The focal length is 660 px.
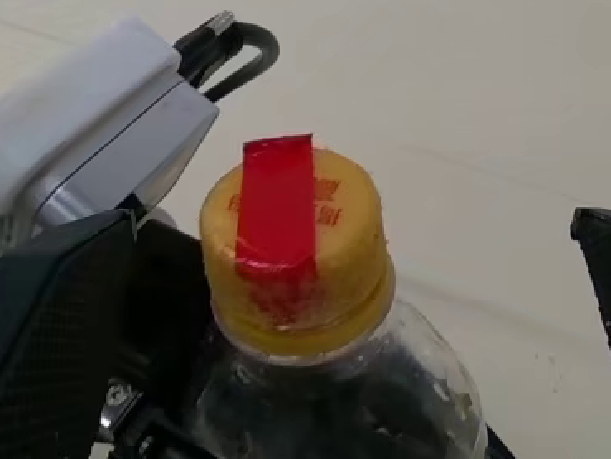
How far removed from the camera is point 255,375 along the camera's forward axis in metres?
0.12

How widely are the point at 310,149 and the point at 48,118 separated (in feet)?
0.14

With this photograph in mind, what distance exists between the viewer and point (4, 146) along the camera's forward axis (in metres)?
0.10

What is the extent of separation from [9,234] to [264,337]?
0.05 meters

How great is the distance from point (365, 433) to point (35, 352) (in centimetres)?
6.7

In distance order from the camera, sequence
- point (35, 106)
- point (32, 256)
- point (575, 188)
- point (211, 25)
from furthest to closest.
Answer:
point (575, 188), point (211, 25), point (35, 106), point (32, 256)

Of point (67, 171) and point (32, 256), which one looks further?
point (67, 171)

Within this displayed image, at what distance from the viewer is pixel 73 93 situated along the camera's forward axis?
0.11m

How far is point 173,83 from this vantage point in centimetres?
12.4

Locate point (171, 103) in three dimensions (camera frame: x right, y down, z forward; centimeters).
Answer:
(-2.6, -2.4, 12.3)

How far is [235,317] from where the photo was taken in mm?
102

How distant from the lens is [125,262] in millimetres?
97

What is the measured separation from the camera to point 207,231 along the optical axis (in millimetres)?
99

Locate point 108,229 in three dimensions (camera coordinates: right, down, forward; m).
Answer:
(-0.027, 0.000, 0.089)

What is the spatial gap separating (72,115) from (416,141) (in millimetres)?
296

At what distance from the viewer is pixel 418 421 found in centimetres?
12.1

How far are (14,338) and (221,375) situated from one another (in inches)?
2.46

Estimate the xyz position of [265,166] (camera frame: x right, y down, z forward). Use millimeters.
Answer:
(-7, -10, 105)

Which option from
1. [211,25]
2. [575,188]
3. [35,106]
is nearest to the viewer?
[35,106]

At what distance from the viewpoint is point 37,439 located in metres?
0.07

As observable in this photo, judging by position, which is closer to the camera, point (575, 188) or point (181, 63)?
point (181, 63)

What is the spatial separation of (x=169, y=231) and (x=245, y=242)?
0.209 ft
